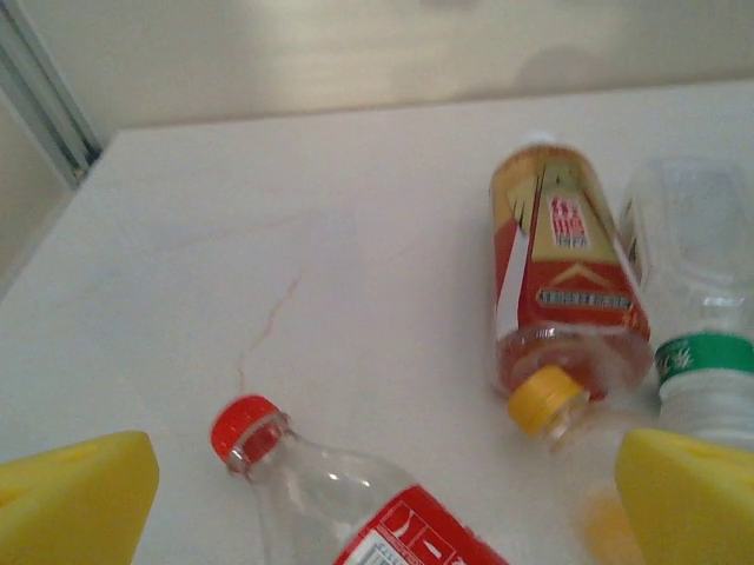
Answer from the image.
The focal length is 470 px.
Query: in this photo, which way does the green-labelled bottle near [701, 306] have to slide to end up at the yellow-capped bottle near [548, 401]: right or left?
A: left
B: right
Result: A
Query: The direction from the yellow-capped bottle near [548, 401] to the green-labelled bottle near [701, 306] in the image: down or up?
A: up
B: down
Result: A
